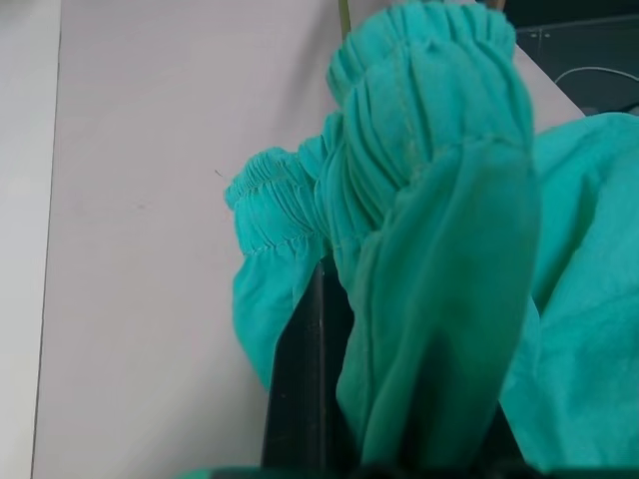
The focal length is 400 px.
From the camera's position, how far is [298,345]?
0.227 ft

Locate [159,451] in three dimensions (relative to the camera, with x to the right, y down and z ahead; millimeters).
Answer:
(-80, 108, 197)

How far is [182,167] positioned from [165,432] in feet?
0.580

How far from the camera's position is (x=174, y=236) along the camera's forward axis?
0.848 ft

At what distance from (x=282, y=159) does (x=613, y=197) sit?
0.153m

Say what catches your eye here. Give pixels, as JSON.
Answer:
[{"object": "gathered waistband", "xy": [420, 131]}]

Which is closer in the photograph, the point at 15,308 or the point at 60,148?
the point at 15,308

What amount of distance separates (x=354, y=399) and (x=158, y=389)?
18.2cm

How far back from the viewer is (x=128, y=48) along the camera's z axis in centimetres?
37.8

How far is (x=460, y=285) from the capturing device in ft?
0.221

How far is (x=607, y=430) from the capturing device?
145 millimetres

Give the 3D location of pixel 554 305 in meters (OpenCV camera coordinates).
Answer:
(0.098, 0.028, 0.161)

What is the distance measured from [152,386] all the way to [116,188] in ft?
0.501

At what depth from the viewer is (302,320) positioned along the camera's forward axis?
7.2 cm

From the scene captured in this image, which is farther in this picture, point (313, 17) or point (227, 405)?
point (313, 17)

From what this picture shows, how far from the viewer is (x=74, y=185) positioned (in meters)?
0.300

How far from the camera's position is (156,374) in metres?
0.216

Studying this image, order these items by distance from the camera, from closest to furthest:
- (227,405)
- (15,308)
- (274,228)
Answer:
1. (274,228)
2. (227,405)
3. (15,308)
